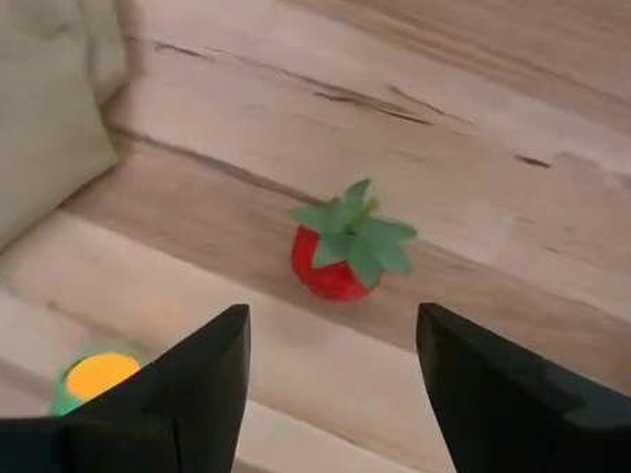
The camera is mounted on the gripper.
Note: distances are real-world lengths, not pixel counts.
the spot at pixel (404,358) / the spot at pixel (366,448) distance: 53 mm.
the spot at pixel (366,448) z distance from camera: 211 mm.
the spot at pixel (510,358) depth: 76 mm.
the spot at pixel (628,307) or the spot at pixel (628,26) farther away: The spot at pixel (628,307).
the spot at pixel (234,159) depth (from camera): 169 mm.
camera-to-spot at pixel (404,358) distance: 191 mm.
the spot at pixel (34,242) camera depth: 188 mm.
